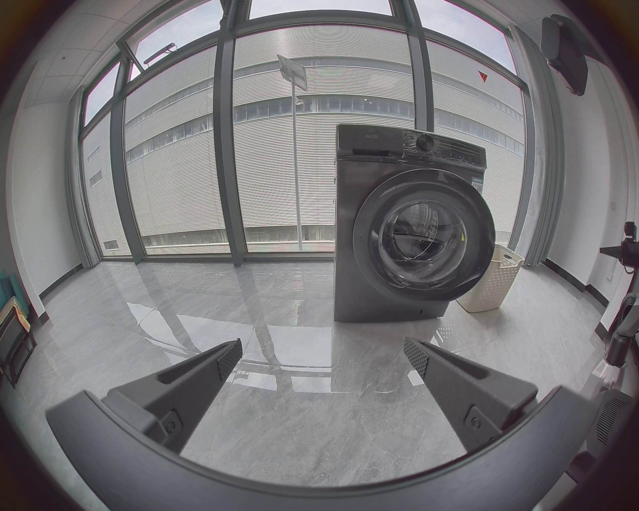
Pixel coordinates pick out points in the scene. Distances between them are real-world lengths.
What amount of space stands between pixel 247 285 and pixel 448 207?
3.963ft

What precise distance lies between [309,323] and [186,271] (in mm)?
1237

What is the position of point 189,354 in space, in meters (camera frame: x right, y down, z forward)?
(-0.599, 0.456, 0.608)

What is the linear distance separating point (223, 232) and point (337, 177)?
4.186ft

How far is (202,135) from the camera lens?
1049 millimetres

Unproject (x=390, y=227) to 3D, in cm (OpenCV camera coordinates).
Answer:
(26.0, -10.3, 60.3)

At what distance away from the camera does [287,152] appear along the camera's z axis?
115.6 centimetres

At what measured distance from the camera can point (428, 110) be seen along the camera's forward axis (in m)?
0.842

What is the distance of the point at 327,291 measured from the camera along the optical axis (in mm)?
1064

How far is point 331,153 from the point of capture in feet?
3.770

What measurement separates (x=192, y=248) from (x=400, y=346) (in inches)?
75.01

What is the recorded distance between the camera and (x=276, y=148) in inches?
45.06

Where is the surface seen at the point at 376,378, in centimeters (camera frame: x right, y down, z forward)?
(21.5, 46.4, 54.8)

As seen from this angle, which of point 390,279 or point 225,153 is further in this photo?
point 225,153

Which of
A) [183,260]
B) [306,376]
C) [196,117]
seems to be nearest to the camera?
[306,376]

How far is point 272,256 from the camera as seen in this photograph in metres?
1.454

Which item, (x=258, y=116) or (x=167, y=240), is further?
(x=167, y=240)

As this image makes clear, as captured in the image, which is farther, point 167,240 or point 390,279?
point 167,240

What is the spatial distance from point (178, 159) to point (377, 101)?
1.688 m

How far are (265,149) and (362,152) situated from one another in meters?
0.978

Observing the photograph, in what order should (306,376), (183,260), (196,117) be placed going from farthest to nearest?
(183,260), (196,117), (306,376)

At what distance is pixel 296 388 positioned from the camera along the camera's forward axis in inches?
20.73

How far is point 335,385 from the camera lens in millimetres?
537
